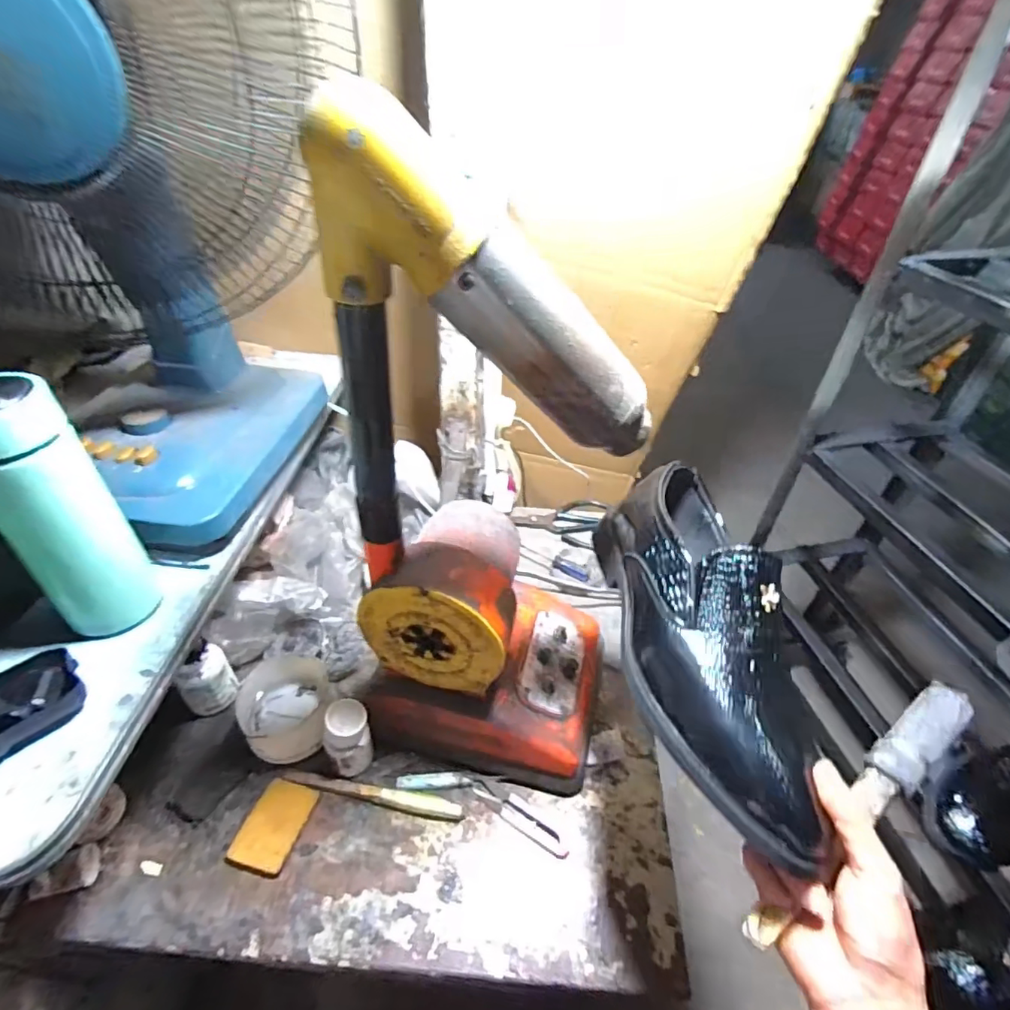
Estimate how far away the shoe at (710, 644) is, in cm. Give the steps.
Opposite edges: (675, 462), (774, 865)
Real size across the line of sight ≈ 28.2 cm
Size in the image = √((774 − 675)² + (865 − 462)²) = 415 px
Focal length ≈ 530 px
Distance from the camera = focal length × real size / size in the image = 530 × 28.2 / 415 = 36.0 cm
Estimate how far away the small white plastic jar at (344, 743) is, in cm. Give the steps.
Opposite edges: (339, 698), (353, 777)
Real size across the line of sight ≈ 7.7 cm
Size in the image = √((353 − 339)² + (777 − 698)²) = 80 px
Distance from the camera = focal length × real size / size in the image = 530 × 7.7 / 80 = 51.0 cm
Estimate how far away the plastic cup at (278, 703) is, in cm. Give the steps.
Opposite edges: (284, 654), (284, 766)
Real size across the line of sight ≈ 11.5 cm
Size in the image = 766 − 654 = 112 px
Distance from the camera = focal length × real size / size in the image = 530 × 11.5 / 112 = 54.4 cm
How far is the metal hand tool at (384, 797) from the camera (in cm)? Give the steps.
Opposite edges: (284, 774), (464, 814)
Real size across the line of sight ≈ 17.8 cm
Size in the image = √((464 − 284)² + (814 − 774)²) = 184 px
Distance from the camera = focal length × real size / size in the image = 530 × 17.8 / 184 = 51.3 cm
